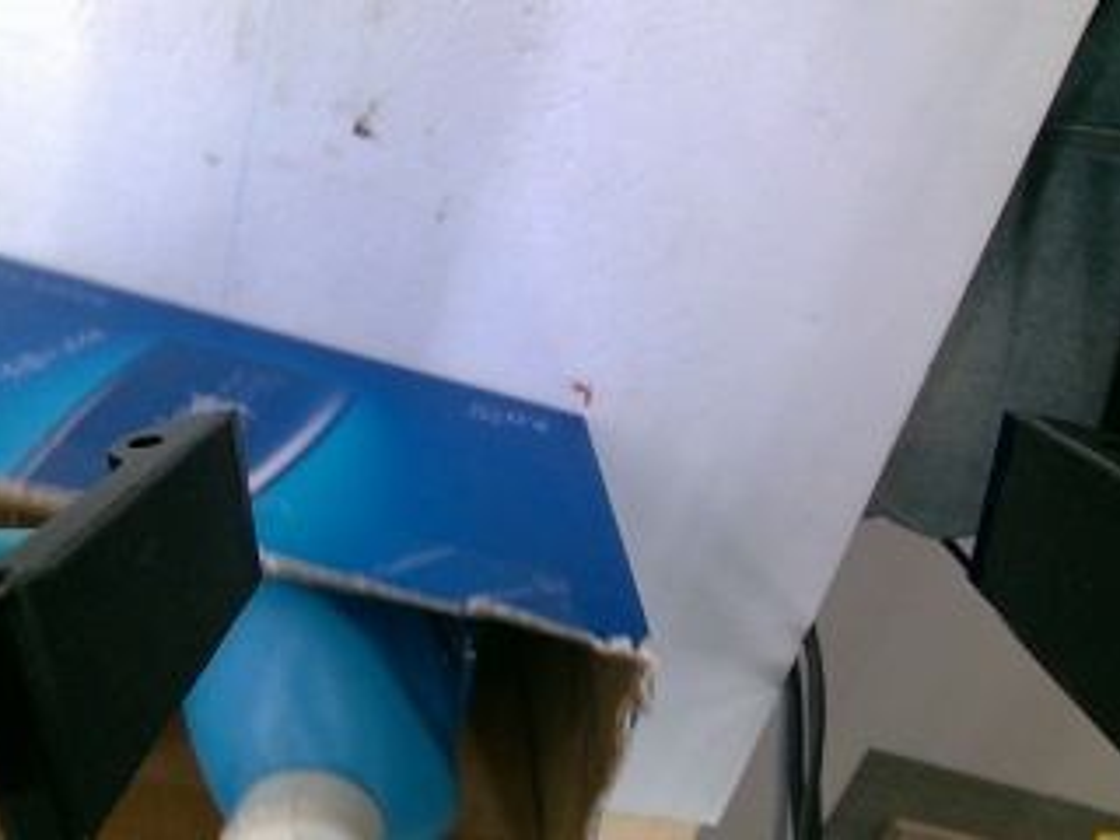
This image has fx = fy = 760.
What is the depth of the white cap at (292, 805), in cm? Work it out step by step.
True span ≈ 2.9 cm
Opposite edges: (239, 805), (376, 805)
Apparent span = 376 - 239 = 137 px
Depth = focal length · true span / apparent span = 760 · 2.9 / 137 = 16.1 cm
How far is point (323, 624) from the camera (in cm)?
18.1
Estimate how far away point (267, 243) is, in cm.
29.6
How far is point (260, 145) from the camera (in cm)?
28.5
